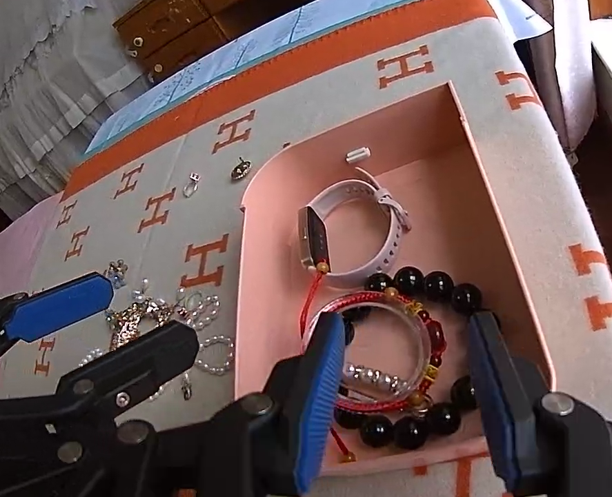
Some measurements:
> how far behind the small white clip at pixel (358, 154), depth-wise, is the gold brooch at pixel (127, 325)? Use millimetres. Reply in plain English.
Roughly 83 millimetres farther from the camera.
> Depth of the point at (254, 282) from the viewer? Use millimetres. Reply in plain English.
I'd say 221 millimetres.
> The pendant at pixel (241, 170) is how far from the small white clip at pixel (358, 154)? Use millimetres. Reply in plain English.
Approximately 134 millimetres.
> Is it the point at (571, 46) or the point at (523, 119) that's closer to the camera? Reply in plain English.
Looks like the point at (523, 119).
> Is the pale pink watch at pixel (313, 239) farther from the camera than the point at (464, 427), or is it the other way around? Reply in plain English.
The pale pink watch at pixel (313, 239).
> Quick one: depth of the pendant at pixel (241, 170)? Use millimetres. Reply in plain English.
The camera is 347 millimetres from the pendant at pixel (241, 170).
